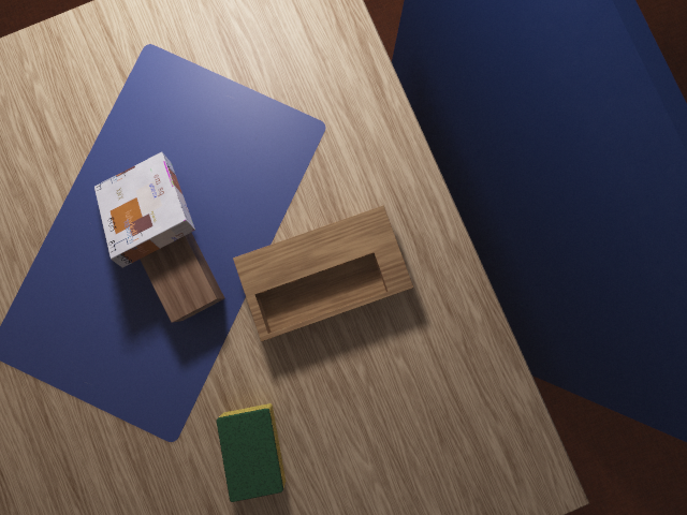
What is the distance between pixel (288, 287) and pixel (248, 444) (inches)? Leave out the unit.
7.3

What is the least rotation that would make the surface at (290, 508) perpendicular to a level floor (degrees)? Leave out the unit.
90

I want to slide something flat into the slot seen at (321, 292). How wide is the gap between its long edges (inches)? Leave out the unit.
1.9

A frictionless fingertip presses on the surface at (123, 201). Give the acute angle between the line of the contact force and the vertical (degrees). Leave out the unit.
27

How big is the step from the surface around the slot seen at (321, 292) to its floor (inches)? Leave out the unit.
0.9

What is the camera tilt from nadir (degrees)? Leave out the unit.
4

